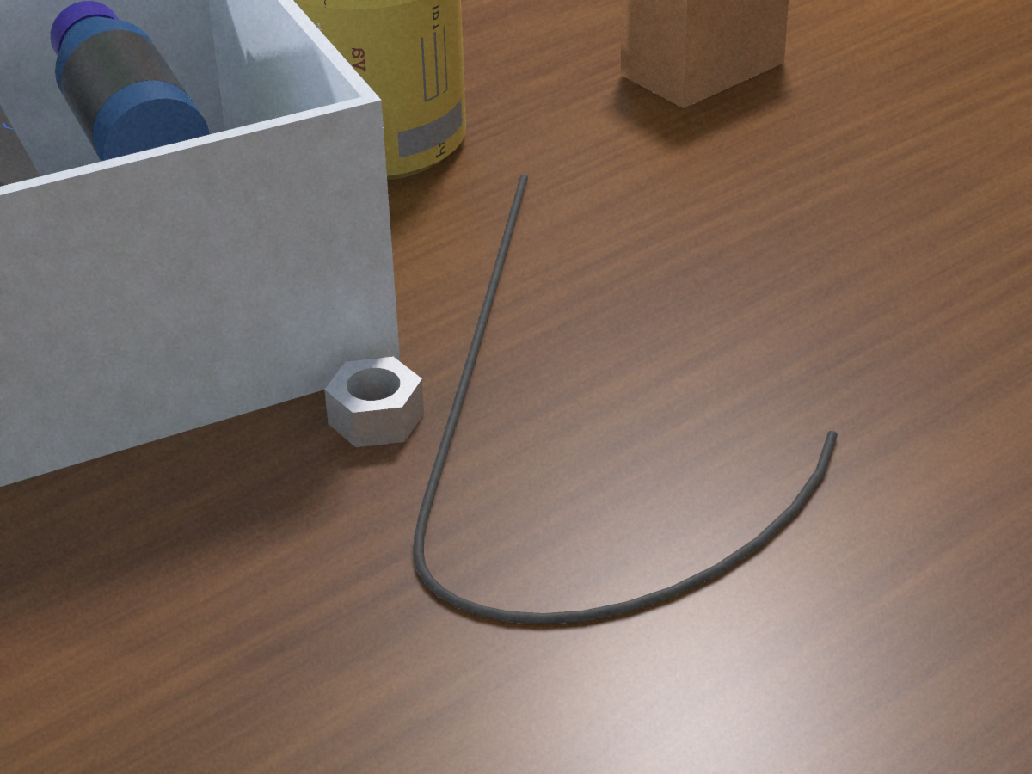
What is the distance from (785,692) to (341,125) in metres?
0.25

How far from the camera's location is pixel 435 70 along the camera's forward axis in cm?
85.6

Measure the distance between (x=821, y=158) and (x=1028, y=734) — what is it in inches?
13.88

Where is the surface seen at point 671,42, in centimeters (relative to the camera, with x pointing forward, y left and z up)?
(91.4, -7.3, 16.3)

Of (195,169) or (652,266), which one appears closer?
(195,169)

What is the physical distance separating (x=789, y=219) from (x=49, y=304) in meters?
0.33

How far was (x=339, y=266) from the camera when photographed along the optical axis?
72.9 cm

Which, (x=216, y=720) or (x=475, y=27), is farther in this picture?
(x=475, y=27)

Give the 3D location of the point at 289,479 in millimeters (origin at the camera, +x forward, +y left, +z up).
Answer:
(716, 84, -34)

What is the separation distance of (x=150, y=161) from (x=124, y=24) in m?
0.14

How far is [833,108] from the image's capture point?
92.5cm

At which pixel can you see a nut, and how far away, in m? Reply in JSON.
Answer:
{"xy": [374, 402], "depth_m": 0.724}

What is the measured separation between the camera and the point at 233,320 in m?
0.72

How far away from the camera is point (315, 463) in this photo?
0.72 m

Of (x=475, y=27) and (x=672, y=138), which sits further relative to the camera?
(x=475, y=27)

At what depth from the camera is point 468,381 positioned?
0.76 m

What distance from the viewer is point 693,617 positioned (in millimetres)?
654

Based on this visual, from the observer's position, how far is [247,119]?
2.817 ft
